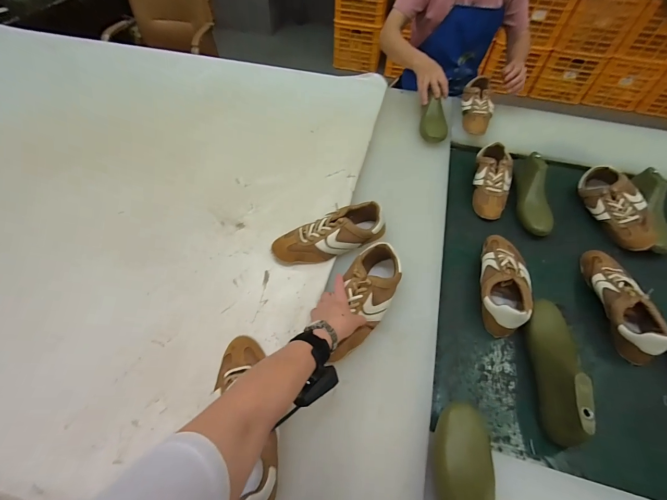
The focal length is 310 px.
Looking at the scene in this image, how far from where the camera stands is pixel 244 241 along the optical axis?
2.342ft

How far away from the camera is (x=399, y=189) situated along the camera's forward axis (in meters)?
0.855

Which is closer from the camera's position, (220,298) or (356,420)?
(356,420)

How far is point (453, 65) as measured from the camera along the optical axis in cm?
118.1

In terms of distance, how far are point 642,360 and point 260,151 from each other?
40.17 inches

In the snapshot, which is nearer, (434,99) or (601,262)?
(601,262)

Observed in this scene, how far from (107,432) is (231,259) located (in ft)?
1.182

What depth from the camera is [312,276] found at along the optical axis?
654mm

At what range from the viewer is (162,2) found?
1.827 meters

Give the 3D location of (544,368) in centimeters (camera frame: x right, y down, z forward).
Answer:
(38.2, 21.4, 55.6)

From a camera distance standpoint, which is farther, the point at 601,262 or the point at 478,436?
the point at 601,262

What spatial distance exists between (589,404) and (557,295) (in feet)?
0.972

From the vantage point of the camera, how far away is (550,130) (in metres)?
1.029

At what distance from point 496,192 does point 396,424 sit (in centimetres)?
63.4

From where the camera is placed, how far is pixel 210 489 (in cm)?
21.8

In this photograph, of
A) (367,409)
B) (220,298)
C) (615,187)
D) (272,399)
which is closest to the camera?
(272,399)

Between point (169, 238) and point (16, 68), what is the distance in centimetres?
116.2

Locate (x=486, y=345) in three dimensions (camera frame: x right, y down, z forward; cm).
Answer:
(31.0, 19.4, 62.3)

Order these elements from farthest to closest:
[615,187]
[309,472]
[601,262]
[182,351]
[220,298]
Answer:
[615,187], [601,262], [220,298], [182,351], [309,472]

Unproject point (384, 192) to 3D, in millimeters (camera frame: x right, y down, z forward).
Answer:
(143, -161, 858)

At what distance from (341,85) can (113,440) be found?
118.6 centimetres

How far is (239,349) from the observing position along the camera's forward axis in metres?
0.531

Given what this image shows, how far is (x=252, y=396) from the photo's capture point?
12.29 inches
